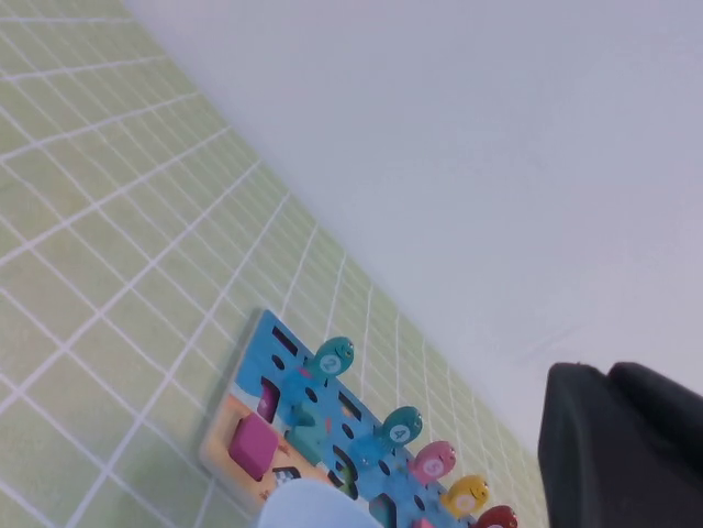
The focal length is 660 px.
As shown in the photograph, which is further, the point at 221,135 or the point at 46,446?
the point at 221,135

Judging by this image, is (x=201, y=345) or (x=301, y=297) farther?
(x=301, y=297)

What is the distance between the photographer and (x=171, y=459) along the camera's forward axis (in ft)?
1.031

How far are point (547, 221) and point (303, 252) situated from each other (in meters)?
0.257

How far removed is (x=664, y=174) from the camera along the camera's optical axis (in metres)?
0.663

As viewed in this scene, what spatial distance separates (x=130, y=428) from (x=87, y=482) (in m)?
0.042

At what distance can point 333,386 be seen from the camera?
0.491 meters

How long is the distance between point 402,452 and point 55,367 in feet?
0.966

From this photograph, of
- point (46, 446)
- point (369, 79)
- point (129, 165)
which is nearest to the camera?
point (46, 446)

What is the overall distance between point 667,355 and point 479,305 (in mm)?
210

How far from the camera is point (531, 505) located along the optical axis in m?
0.704

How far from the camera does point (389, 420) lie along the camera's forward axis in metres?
0.489

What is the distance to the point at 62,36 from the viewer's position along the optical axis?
52.8 cm

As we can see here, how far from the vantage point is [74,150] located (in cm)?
42.8

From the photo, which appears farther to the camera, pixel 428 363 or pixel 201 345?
pixel 428 363

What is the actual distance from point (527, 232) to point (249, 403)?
1.361 feet

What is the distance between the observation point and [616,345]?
0.737 meters

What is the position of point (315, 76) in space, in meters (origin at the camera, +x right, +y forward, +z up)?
(-0.029, 0.671, 0.198)

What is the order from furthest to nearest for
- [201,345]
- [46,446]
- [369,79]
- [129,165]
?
[369,79] → [129,165] → [201,345] → [46,446]

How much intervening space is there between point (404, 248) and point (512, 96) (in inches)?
7.45

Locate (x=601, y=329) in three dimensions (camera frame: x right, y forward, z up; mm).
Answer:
(281, 733, -62)

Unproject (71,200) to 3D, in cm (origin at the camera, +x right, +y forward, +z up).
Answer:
(-15.7, 38.7, 4.2)

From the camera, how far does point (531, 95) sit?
64.9 centimetres
